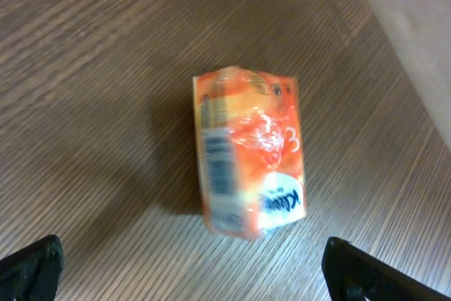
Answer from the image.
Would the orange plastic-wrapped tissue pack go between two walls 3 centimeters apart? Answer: No.
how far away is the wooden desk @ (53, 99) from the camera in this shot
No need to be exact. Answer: Roughly 11 centimeters.
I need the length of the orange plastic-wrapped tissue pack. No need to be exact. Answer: Roughly 8 centimeters.
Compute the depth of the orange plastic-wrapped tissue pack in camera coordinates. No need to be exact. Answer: Roughly 12 centimeters.
